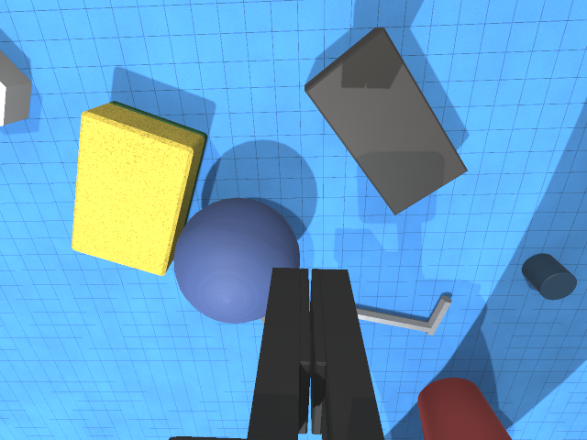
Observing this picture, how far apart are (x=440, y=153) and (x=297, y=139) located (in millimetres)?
82

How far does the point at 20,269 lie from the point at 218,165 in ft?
0.587

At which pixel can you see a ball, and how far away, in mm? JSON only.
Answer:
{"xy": [233, 258], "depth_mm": 177}

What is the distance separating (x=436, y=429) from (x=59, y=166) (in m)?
0.335

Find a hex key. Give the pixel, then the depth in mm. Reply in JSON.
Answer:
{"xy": [406, 321], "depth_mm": 274}

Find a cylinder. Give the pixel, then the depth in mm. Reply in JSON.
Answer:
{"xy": [548, 276], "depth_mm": 231}

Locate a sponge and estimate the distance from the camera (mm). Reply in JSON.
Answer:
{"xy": [134, 185], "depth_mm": 196}

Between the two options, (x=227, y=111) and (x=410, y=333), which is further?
(x=410, y=333)

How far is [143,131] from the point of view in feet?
0.604

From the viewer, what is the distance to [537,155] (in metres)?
0.217

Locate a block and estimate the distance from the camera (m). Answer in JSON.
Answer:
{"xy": [385, 121], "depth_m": 0.185}

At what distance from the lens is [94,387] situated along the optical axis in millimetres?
330

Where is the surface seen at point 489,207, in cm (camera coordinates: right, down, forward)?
(12.9, -0.8, 23.4)

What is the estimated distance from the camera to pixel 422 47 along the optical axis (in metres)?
0.191

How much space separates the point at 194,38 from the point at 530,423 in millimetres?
428

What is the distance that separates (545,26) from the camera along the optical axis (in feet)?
0.606

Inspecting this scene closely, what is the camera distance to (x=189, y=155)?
0.617 feet

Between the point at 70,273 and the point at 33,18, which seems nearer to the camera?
the point at 33,18

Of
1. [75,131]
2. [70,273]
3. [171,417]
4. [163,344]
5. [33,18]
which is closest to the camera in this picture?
[33,18]

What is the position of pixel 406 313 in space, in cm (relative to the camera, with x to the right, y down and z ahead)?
(8.9, 7.3, 27.8)

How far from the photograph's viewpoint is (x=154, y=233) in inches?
8.29

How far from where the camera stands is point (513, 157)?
0.218m
